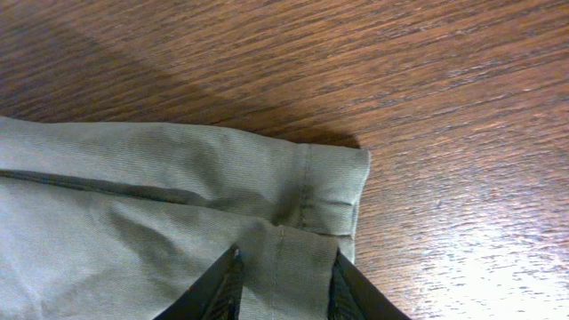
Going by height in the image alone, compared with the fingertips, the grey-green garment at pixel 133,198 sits higher.
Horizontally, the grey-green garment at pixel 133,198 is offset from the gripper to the left.
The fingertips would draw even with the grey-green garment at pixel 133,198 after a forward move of 0.018 m.
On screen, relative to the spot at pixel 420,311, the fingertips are higher.
